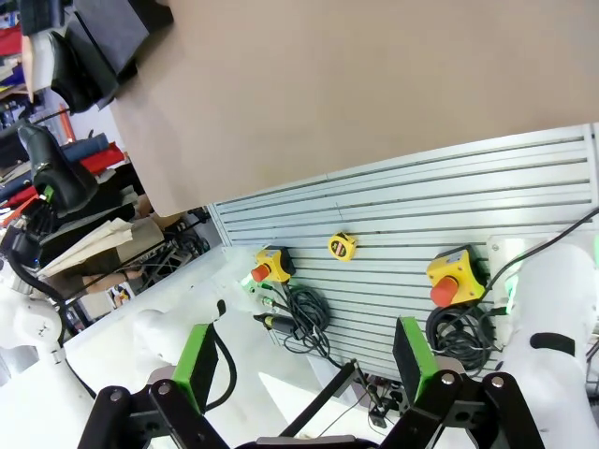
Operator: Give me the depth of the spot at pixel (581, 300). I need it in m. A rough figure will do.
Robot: Roughly 0.32 metres.
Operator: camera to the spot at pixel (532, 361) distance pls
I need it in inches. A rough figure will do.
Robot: Roughly 11 inches.
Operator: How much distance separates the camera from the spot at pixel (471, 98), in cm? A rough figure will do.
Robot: Roughly 30 centimetres.
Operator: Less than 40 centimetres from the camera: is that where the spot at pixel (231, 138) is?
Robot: No.
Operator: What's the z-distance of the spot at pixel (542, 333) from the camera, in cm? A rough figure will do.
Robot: Roughly 30 centimetres.
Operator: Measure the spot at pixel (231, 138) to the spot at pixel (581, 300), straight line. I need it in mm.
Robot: Roughly 606 millimetres.
